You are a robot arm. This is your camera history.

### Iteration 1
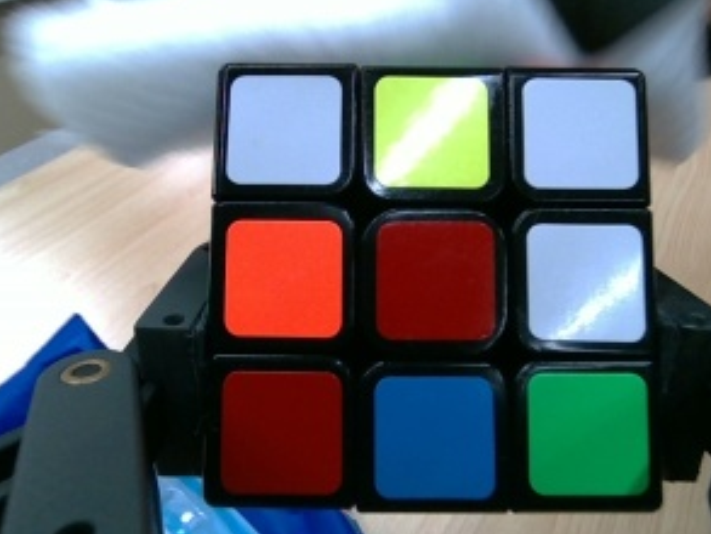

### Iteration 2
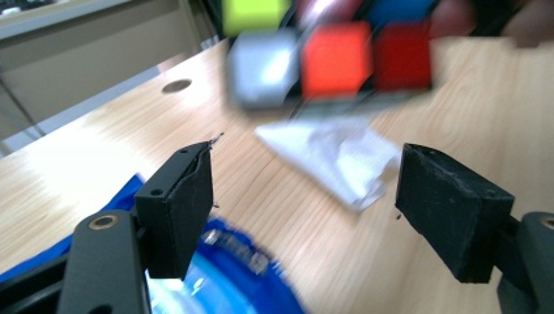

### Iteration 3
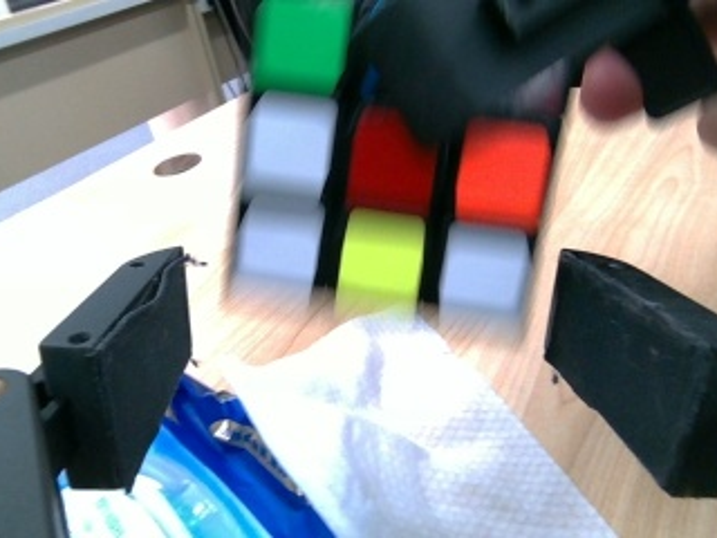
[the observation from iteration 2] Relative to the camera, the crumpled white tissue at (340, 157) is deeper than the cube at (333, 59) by 6.1 inches.
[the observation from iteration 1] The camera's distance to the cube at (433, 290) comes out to 2.9 inches.
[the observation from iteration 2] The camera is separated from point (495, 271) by 6.3 inches.
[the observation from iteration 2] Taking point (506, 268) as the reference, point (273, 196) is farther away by 6.7 inches.
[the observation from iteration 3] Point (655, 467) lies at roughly 3.5 inches from the camera.
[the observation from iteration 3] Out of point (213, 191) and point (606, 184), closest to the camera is point (606, 184).
